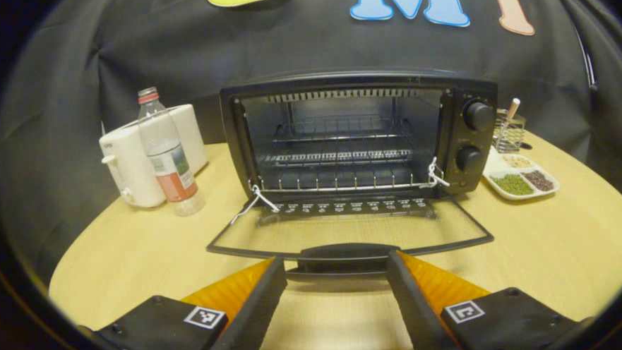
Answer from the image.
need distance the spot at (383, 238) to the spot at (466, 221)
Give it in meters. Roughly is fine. 0.12 m.
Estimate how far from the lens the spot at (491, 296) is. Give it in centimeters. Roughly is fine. 6 cm.
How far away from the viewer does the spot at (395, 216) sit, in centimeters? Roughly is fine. 29 cm.
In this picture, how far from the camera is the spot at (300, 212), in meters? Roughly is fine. 0.34 m.
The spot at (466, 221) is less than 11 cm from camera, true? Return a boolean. False
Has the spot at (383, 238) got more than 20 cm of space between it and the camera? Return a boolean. True
